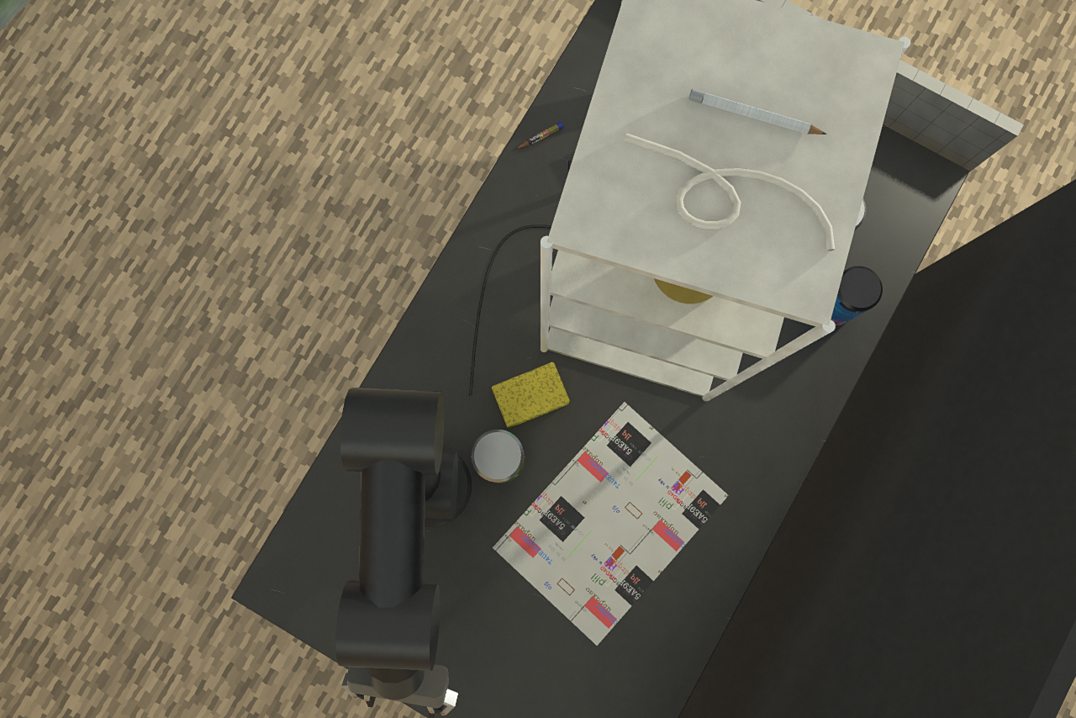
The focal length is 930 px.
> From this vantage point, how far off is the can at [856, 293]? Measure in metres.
1.32m
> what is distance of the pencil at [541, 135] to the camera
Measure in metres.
1.48m
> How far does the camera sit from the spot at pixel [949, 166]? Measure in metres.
1.48m
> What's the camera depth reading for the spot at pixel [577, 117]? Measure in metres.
1.49m
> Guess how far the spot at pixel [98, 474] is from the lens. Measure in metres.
2.35m
